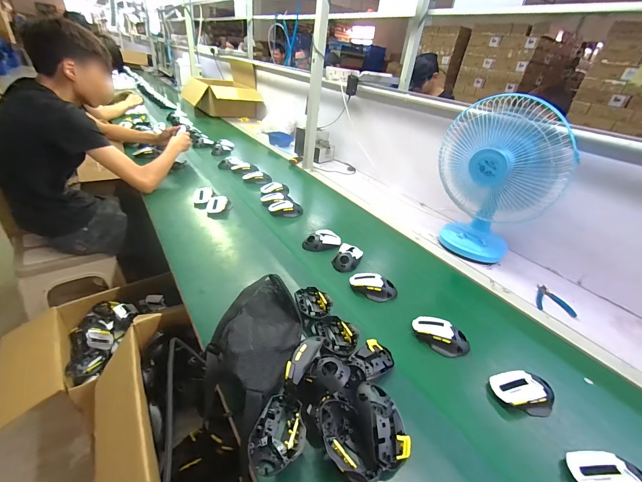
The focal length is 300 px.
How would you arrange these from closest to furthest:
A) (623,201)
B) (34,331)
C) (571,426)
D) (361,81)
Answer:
(571,426) → (623,201) → (34,331) → (361,81)

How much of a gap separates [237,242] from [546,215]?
91.9cm

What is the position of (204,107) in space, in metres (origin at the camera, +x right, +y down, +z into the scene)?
(-0.791, -0.906, 2.051)

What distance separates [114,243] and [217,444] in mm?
812

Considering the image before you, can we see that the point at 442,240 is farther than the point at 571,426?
Yes

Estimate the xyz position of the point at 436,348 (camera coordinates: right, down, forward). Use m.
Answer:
(0.236, 0.220, 0.616)

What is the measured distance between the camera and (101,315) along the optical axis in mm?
1020

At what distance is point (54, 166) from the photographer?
99.2 cm

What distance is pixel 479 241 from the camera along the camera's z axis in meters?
0.909

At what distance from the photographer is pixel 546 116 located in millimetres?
694

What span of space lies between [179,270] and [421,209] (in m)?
0.868

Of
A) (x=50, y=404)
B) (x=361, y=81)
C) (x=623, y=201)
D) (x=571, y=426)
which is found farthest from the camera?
(x=361, y=81)

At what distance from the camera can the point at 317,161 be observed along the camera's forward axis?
1.465 metres

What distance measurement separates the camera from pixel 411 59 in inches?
55.30

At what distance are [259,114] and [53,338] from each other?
1.815 meters

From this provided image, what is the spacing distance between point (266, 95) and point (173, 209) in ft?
4.597

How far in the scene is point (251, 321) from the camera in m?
0.550

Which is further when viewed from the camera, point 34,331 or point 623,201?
point 34,331

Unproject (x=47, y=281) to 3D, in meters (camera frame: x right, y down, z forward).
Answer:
(-0.940, 0.139, 1.035)

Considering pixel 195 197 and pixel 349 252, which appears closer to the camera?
pixel 349 252

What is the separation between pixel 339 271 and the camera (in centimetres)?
81.1

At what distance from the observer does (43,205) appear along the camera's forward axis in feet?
3.288

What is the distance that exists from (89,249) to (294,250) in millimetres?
758
